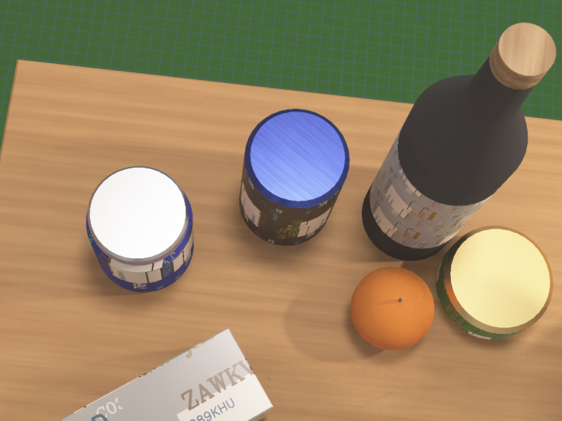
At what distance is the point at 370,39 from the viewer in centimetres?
167.8

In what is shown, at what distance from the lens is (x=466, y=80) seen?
1.859ft

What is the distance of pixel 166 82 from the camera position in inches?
31.54

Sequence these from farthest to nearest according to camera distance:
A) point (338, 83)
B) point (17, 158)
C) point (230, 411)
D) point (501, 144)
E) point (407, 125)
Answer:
point (338, 83), point (17, 158), point (230, 411), point (407, 125), point (501, 144)

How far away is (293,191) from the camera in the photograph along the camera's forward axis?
66.6 centimetres

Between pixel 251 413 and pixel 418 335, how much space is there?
14.0cm

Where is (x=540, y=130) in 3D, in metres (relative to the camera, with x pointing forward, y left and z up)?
(0.815, -0.218, 0.068)

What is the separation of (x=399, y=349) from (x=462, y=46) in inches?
41.95

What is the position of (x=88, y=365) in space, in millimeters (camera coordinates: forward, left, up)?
(730, 145, -117)

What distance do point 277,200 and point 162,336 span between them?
0.509 ft

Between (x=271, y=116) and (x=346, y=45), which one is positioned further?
(x=346, y=45)

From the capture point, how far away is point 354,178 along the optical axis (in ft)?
2.590

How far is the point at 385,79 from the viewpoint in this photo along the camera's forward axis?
1.658m

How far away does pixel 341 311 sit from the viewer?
757 millimetres

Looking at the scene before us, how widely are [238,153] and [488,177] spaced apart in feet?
0.842

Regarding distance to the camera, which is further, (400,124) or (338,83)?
(338,83)

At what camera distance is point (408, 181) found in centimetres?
63.3

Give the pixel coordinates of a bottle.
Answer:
(456,149)
